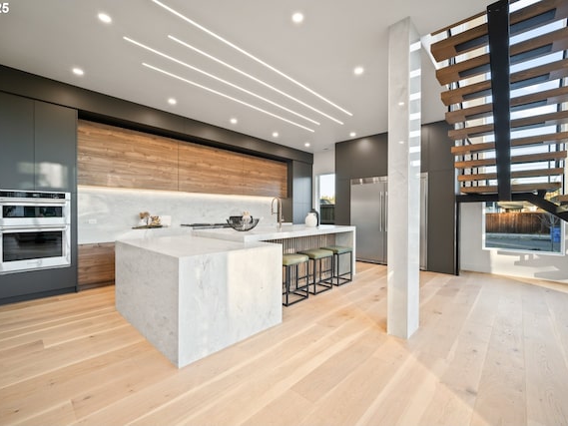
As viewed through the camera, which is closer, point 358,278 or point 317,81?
point 317,81

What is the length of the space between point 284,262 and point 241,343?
3.60 feet

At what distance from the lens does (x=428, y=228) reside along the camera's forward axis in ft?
16.6

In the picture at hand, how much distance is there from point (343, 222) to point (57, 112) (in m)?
5.46

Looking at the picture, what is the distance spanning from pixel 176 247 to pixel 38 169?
8.10 ft

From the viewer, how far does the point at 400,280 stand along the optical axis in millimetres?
2417

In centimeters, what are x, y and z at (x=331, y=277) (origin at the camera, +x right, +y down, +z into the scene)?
(70, 95, 390)

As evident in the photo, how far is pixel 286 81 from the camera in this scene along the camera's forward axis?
352cm

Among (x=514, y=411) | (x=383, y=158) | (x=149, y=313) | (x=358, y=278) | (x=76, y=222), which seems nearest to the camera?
(x=514, y=411)

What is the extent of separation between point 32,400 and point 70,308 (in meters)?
1.76

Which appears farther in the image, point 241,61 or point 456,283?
point 456,283

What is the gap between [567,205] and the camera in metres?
3.64

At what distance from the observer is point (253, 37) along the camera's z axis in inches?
104

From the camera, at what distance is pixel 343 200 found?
6337 millimetres

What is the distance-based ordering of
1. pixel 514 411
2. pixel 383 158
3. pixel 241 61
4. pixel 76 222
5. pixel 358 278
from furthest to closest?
pixel 383 158, pixel 358 278, pixel 76 222, pixel 241 61, pixel 514 411

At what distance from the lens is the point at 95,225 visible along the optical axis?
4033mm

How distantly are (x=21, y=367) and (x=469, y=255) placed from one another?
20.6 feet

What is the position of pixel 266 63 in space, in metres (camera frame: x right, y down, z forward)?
(-0.21, -1.75, 3.09)

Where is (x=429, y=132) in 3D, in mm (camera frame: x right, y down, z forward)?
(2778, -1543, 5080)

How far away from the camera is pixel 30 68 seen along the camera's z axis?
3.14 m

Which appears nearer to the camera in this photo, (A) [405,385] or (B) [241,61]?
(A) [405,385]

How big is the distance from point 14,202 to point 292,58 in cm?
367

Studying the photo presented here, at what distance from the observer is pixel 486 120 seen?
4.98m
